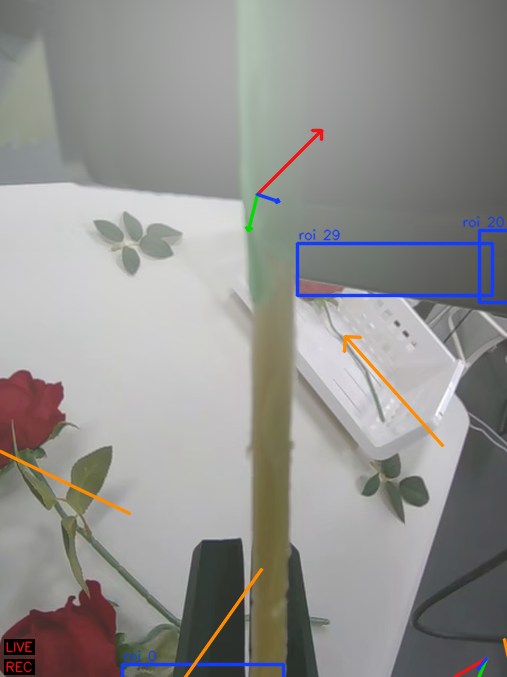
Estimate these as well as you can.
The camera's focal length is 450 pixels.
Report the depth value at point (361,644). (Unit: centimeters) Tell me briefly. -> Close to 47.8 centimetres.
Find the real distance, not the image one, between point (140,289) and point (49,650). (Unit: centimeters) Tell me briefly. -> approx 40.6 centimetres
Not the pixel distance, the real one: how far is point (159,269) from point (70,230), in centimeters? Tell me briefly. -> approx 12.9 centimetres
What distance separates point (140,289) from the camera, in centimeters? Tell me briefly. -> 58.6 centimetres.
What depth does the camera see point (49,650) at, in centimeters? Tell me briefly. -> Estimated at 27.5 centimetres.
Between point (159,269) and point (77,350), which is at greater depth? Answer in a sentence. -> Point (159,269) is the farther one.
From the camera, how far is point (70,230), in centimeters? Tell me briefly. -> Depth: 57.2 centimetres.
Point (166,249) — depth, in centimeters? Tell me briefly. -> Maybe 66.2 centimetres.
